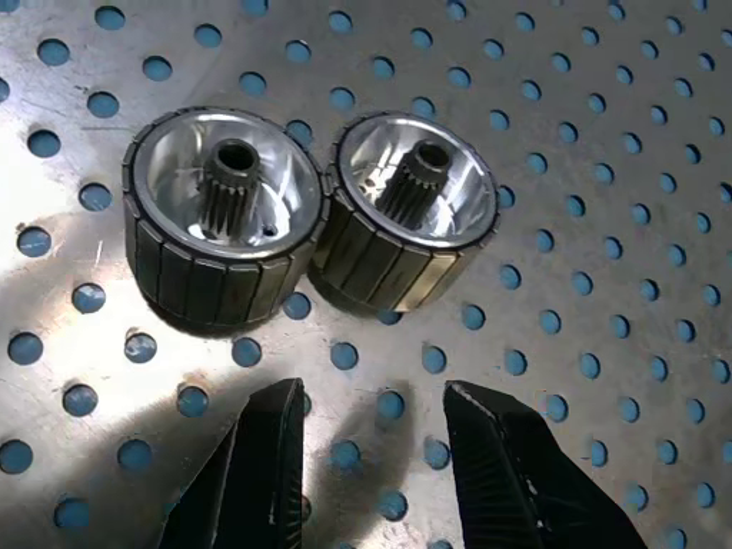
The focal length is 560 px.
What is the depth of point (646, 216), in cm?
15.4
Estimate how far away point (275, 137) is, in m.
0.10
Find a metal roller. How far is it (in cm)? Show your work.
Pixel: (226, 203)
Opposite edges: (225, 109), (225, 325)
Size in the image = 325 - 109 = 216 px
Physical size: about 4.0 cm
Depth = focal length * physical size / size in the image = 560 * 4.0 / 216 = 10.4 cm
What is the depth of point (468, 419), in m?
0.09
